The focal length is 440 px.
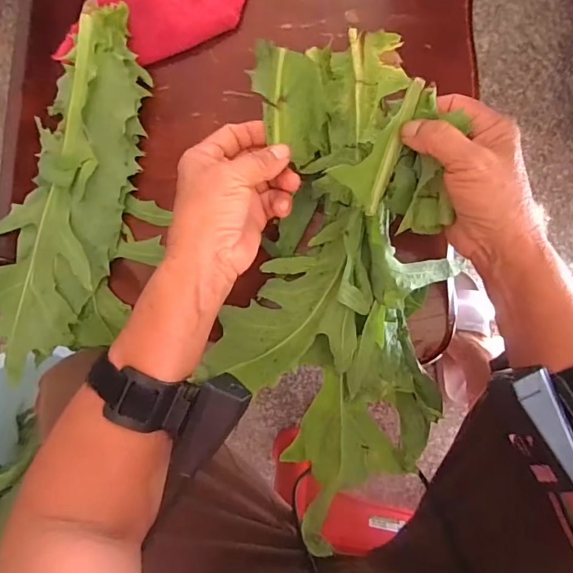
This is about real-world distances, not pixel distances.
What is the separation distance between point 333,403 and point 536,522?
0.170m

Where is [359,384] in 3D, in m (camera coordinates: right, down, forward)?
(0.059, 0.080, 0.358)

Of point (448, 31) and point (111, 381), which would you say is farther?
point (448, 31)

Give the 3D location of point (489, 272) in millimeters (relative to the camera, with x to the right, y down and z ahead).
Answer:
(134, -9, 289)

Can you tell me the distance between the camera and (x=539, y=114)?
776 millimetres

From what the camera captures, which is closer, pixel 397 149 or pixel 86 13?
pixel 397 149

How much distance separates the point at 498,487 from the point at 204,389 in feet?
0.822

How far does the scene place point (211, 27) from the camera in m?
0.401

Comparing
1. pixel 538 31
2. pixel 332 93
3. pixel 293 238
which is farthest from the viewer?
pixel 538 31

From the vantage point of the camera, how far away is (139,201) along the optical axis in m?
0.405

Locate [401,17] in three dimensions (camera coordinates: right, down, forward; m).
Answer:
(0.100, -0.234, 0.384)

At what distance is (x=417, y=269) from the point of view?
351 millimetres

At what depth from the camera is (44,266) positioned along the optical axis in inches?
15.66

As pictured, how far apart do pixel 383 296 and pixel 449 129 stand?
129 mm

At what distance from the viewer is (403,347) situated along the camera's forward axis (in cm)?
35.4

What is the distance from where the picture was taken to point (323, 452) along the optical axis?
0.396 m

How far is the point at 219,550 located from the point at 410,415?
18.8 centimetres

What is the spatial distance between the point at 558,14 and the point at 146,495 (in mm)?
978

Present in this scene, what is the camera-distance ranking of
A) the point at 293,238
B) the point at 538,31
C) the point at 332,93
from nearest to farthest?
the point at 332,93 < the point at 293,238 < the point at 538,31

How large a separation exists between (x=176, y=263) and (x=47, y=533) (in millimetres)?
183

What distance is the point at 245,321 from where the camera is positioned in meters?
0.384

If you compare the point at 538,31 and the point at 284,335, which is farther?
the point at 538,31

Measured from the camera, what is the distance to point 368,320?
1.150 feet
